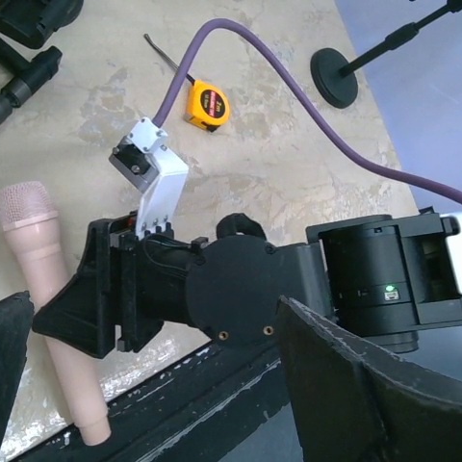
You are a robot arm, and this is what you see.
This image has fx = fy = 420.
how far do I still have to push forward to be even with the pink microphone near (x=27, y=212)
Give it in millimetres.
149

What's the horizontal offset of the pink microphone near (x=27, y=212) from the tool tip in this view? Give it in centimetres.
left by 10.9

